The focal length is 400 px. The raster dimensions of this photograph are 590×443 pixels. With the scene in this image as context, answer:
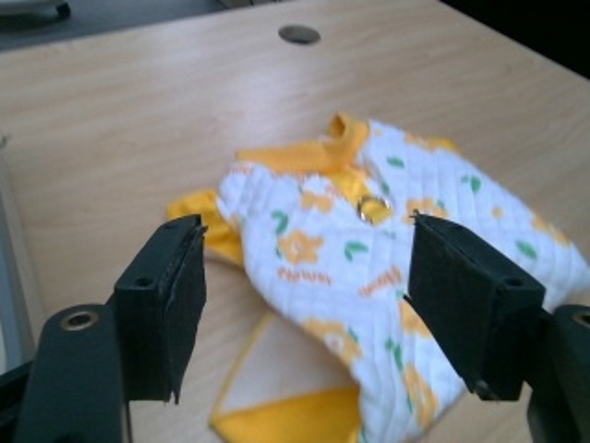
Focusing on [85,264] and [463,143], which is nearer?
[85,264]

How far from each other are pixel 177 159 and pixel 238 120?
70 mm

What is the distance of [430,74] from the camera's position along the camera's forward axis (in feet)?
1.433

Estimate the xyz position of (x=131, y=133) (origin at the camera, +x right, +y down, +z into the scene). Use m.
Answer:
(-0.133, -0.071, 0.316)

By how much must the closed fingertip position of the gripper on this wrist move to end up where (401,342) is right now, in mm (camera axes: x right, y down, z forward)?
(51, 52, 87)

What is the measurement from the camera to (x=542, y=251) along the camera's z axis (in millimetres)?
239

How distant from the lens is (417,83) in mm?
421

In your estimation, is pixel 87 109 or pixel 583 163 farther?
pixel 583 163

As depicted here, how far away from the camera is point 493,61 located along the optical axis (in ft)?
1.550

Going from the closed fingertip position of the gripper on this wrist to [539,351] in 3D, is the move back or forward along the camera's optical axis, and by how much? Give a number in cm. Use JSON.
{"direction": "back", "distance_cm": 4.3}

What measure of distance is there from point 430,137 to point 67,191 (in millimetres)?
300

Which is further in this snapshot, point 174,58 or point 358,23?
point 358,23

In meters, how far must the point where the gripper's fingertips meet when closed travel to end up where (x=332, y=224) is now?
0.138

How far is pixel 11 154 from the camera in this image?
0.284m

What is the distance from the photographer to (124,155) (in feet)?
0.983

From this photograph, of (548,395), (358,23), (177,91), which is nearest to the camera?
(548,395)

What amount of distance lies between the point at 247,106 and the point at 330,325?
23.9 cm

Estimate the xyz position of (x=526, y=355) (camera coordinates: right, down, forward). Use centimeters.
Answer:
(4.1, 2.4, 7.3)

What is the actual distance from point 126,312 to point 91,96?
13.22 inches

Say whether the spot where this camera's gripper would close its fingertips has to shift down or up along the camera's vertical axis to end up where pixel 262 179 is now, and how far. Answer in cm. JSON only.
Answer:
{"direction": "up", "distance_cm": 3.5}

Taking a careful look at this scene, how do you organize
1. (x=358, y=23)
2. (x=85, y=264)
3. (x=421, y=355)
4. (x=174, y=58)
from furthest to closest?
(x=358, y=23), (x=174, y=58), (x=85, y=264), (x=421, y=355)

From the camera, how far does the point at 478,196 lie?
274mm

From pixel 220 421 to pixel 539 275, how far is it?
0.628 feet

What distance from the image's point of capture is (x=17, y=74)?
0.346 metres

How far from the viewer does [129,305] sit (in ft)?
0.219

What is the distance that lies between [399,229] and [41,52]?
376mm

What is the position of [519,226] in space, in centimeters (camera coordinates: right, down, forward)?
(13.5, 0.3, 25.2)
